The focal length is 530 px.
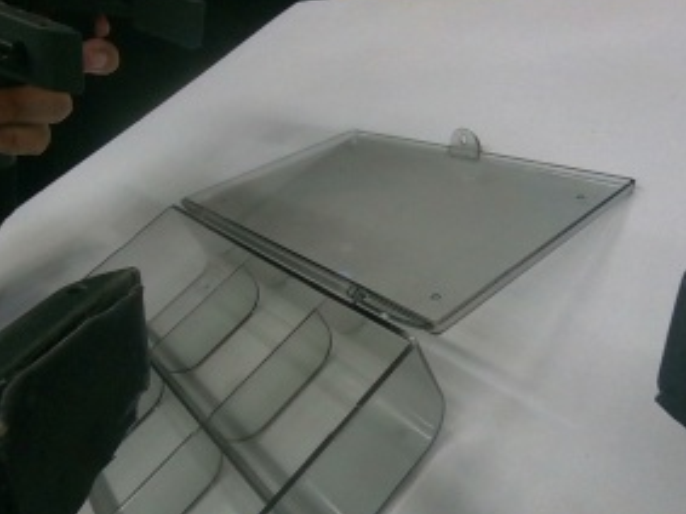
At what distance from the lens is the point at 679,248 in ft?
0.615

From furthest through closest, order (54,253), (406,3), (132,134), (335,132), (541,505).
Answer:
1. (132,134)
2. (406,3)
3. (54,253)
4. (335,132)
5. (541,505)

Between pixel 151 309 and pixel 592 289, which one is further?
pixel 151 309

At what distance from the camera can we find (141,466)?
21.8 cm

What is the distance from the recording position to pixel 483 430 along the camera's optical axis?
16.9 cm

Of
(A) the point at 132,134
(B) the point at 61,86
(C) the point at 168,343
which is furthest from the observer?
(A) the point at 132,134

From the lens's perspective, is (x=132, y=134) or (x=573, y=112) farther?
(x=132, y=134)

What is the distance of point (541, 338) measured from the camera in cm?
18.4

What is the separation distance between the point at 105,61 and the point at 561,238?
24.3 centimetres

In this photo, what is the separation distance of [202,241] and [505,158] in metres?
0.168

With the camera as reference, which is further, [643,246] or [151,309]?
[151,309]

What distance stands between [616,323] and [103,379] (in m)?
0.163

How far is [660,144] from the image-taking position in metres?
0.228

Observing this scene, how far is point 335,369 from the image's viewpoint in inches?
8.32

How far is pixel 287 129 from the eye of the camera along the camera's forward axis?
39.8 centimetres

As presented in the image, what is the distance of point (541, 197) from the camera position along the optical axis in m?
0.235

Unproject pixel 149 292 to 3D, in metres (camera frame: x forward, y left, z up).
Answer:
(0.290, 0.106, -0.019)

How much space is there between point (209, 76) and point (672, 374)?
0.589m

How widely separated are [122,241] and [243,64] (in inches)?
10.67

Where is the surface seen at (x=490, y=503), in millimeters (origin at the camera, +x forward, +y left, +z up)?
(153, -43, -72)

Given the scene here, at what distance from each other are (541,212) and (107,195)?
0.371 metres

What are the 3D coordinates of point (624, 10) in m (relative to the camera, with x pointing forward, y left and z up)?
(0.320, -0.173, 0.151)

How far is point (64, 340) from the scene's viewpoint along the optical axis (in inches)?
2.54
